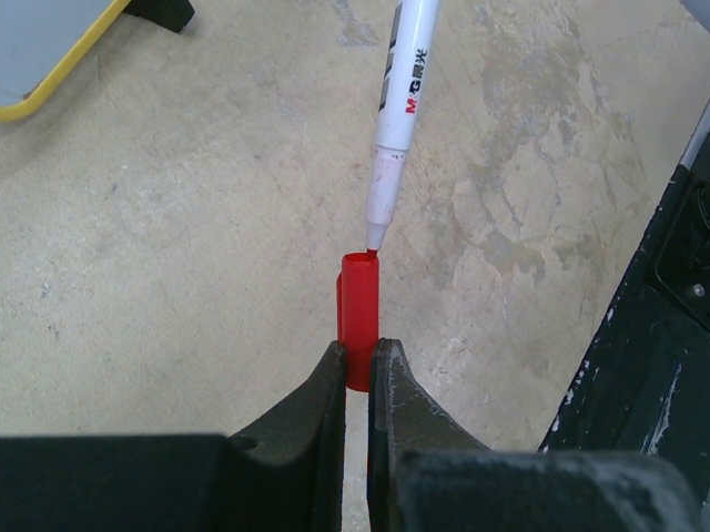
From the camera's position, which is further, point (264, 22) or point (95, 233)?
point (264, 22)

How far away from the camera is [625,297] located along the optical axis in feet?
1.021

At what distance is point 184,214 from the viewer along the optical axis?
0.791 ft

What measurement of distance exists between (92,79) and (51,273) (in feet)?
0.335

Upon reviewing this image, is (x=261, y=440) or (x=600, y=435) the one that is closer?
(x=261, y=440)

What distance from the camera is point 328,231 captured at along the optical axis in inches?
10.31

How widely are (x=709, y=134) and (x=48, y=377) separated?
1.651 ft

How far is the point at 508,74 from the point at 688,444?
28.2cm

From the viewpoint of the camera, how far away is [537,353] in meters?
0.278

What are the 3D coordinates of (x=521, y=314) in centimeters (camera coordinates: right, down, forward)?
(10.2, 2.9, 28.3)

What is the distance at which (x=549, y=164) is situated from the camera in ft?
1.086

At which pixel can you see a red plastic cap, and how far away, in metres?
(358, 316), 0.136 metres

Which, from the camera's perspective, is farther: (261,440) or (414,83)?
(414,83)

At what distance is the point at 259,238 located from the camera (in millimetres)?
249

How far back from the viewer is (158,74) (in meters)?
0.260

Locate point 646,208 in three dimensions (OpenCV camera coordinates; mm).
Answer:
(225, -44, 349)

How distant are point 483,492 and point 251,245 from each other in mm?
225

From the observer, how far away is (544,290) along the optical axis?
29.4cm
